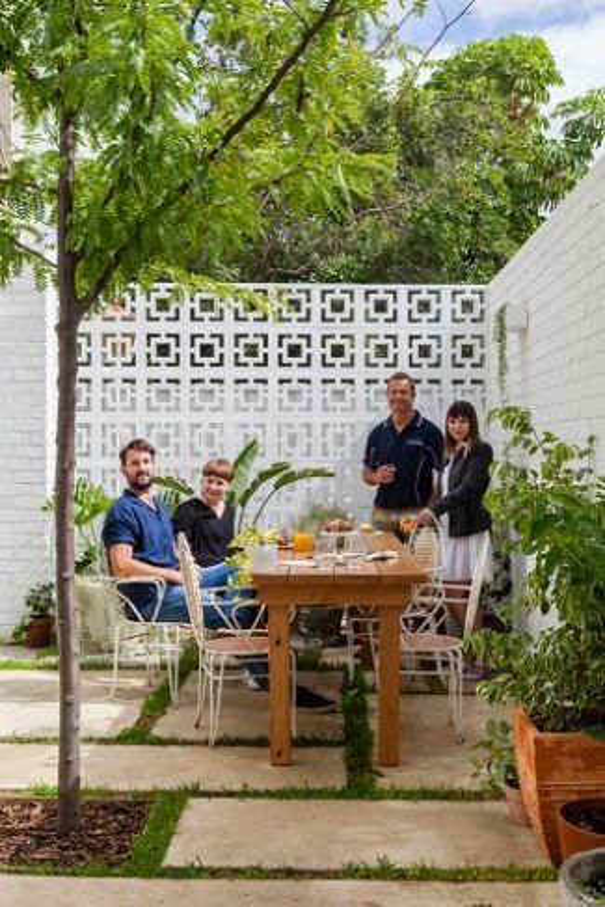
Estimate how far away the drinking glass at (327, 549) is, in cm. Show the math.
Opposite edges: (329, 533), (323, 570)
True size ≈ 18.6 cm
Size in pixels = √((329 - 323)² + (570 - 533)²) = 37 px
Focal length ≈ 1220 px
Depth = focal length · true size / size in pixels = 1220 · 18.6 / 37 = 613.3 cm
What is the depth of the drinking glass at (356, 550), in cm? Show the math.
Opposite edges: (358, 531), (353, 569)
True size ≈ 18.6 cm
Size in pixels = √((358 - 353)² + (569 - 531)²) = 38 px
Depth = focal length · true size / size in pixels = 1220 · 18.6 / 38 = 597.2 cm
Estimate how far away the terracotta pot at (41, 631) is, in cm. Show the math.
Opposite edges: (39, 614), (39, 649)
True size ≈ 21.9 cm
Size in pixels = 649 - 614 = 35 px
Depth = focal length · true size / size in pixels = 1220 · 21.9 / 35 = 763.4 cm
